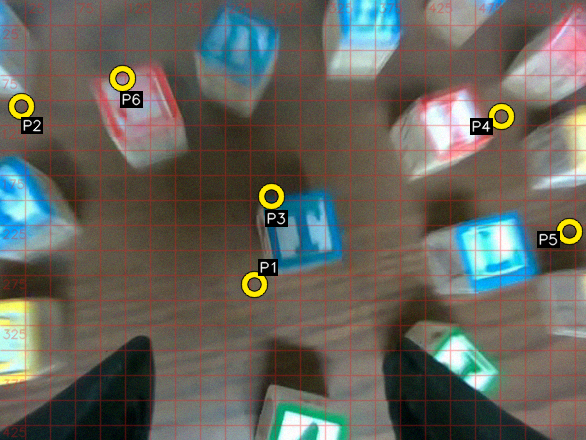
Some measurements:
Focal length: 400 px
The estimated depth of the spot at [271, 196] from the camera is 20.2 centimeters.
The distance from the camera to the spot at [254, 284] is 19.2 centimeters.
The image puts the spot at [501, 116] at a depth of 23.6 centimeters.
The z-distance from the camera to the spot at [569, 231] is 23.0 centimeters.
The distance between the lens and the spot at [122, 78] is 16.7 centimeters.
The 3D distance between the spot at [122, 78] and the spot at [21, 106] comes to 6.3 centimeters.
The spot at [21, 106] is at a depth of 18.6 centimeters.
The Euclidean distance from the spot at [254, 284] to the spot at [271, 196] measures 4.5 centimeters.
